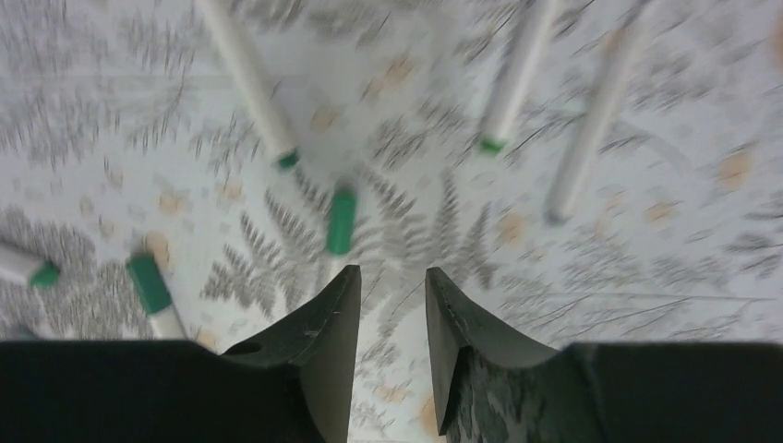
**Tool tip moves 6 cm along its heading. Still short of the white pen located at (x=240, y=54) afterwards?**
yes

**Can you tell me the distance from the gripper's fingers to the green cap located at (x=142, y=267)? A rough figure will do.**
Around 14 cm, I'd say.

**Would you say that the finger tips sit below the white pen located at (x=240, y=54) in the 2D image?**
Yes.

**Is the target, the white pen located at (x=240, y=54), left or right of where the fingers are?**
Left, as far as I can tell.

